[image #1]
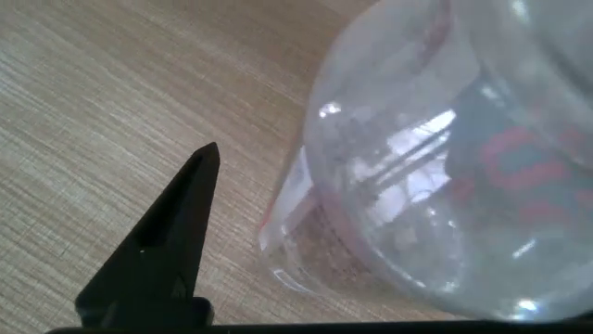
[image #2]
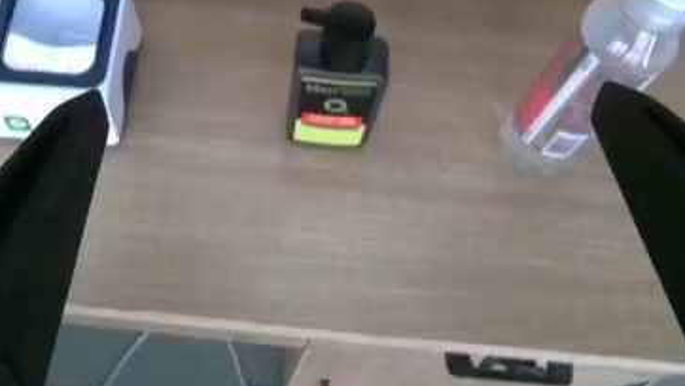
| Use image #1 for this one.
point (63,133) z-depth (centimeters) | 18.7 |
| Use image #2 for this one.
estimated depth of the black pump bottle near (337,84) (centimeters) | 39.2 |
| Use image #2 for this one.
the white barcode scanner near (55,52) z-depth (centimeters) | 41.1 |
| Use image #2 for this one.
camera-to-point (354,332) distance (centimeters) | 43.2 |
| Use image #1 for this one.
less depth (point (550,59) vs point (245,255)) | point (245,255) |
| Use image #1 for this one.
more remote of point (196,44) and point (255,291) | point (196,44) |
